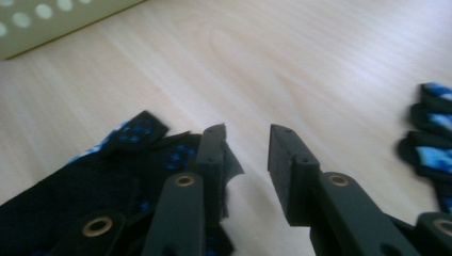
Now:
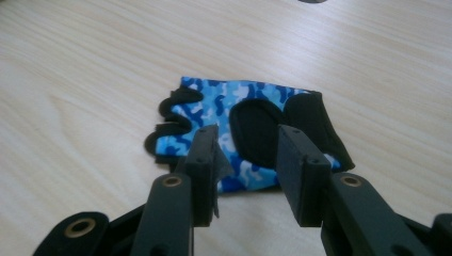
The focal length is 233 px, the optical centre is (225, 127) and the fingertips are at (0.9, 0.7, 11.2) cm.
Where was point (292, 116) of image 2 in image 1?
out of view
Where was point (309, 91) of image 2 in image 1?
out of view
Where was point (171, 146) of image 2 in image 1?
[442, 160]
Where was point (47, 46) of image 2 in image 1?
[261, 23]
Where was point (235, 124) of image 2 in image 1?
out of view
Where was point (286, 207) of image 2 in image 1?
out of view
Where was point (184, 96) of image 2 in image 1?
[441, 105]
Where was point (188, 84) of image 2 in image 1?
[438, 93]
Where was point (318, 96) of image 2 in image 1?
out of view
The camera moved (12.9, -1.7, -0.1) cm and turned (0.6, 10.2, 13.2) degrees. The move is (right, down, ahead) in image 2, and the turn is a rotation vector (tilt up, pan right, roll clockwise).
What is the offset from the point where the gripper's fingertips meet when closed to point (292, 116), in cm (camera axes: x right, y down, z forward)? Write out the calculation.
Same point in image 1: out of view, so can't triangulate
Depth by eye ≈ 16.0 cm
Right of the camera = (x - centre x) * depth / focal length = (292 - 225) * 16.0 / 233 = 4.6 cm
Down from the camera = (y - centre y) * depth / focal length = (116 - 127) * 16.0 / 233 = -0.8 cm
Offset = (right, down, depth) - fingertips = (4.6, -0.8, 16.0) - (0.9, 0.7, 11.2) = (3.7, -1.5, 4.8) cm
If I closed now, would that point be between the fingertips? no
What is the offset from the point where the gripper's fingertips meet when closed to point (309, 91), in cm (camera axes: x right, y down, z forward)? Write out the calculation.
Same point in image 1: out of view, so can't triangulate
Depth by eye ≈ 17.6 cm
Right of the camera = (x - centre x) * depth / focal length = (309 - 225) * 17.6 / 233 = 6.3 cm
Down from the camera = (y - centre y) * depth / focal length = (91 - 127) * 17.6 / 233 = -2.7 cm
Offset = (right, down, depth) - fingertips = (6.3, -2.7, 17.6) - (0.9, 0.7, 11.2) = (5.4, -3.4, 6.4) cm
If I closed now, would that point be between the fingertips? no
